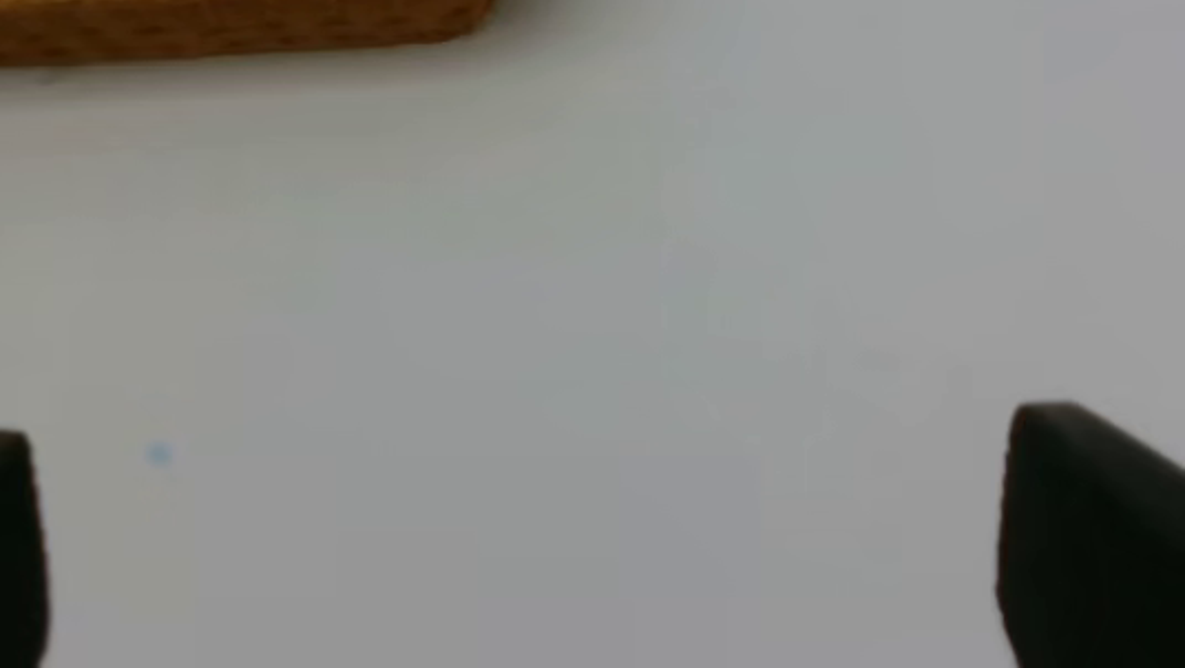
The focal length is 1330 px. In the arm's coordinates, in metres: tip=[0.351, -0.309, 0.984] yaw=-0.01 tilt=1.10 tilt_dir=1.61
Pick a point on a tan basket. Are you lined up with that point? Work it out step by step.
Tan basket: pixel (189, 7)
Spot straight below the gripper: below the picture
Error right in the picture ≈ -0.135 m
Error up in the picture ≈ 0.318 m
Picture right, in the arm's axes = (cos(yaw), sin(yaw)) = (cos(-0.01), sin(-0.01)) = (1.000, -0.010)
Picture up, in the arm's axes = (-sin(yaw), cos(yaw)) = (0.010, 1.000)
Move = error right · picture right + error up · picture up = -0.135 · (1.000, -0.010) + 0.318 · (0.010, 1.000) = (-0.132, 0.319) m
Goal = tip + move = (0.351, -0.309) + (-0.132, 0.319) = (0.219, 0.010) m
Length of the move = √((-0.132)² + 0.319²) = 0.345 m
Lined up (within 0.02 m)? 0.345 ≥ 0.02, so no
